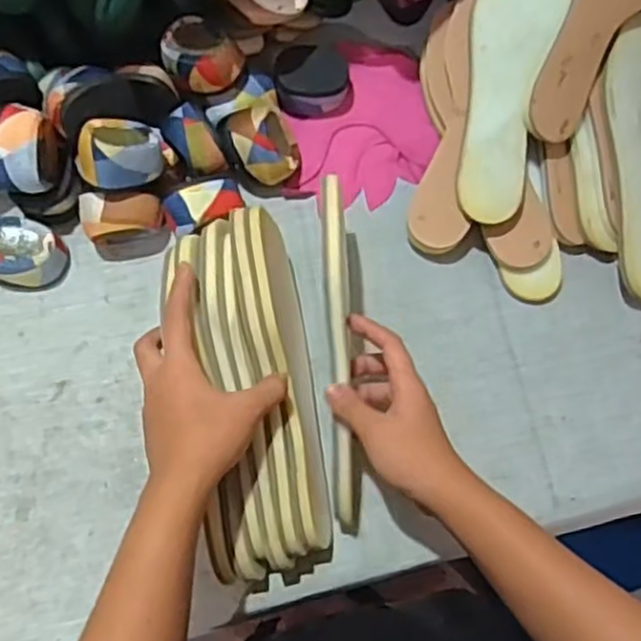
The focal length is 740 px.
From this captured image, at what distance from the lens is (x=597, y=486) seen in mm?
557

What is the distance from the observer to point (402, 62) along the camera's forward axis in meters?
0.656

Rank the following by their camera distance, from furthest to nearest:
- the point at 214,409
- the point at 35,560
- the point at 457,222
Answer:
the point at 457,222 > the point at 35,560 > the point at 214,409

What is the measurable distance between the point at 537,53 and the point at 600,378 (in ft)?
0.853

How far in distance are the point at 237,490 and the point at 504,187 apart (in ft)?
1.013

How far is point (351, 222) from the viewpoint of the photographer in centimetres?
61.1

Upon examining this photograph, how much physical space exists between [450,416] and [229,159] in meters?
0.271

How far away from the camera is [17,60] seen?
1.917ft

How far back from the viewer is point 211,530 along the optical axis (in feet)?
1.627

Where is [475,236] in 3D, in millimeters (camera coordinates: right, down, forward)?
(130, -70, 615)

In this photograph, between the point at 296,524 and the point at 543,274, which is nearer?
the point at 296,524

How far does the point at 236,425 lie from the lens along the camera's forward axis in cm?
45.6

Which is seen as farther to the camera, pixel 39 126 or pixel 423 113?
pixel 423 113

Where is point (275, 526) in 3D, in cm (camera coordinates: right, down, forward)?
(-3.0, 13.7, 48.8)

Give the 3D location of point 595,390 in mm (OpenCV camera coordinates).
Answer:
(219, 56, 578)

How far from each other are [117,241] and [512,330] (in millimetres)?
330

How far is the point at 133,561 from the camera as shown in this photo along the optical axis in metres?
0.393

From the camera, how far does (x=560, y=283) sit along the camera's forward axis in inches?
23.75

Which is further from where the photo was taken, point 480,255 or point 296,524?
point 480,255

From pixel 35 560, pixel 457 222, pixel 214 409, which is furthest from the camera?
pixel 457 222

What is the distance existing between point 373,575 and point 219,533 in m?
0.122

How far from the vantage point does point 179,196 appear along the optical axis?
0.576 metres

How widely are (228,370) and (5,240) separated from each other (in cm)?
21.2
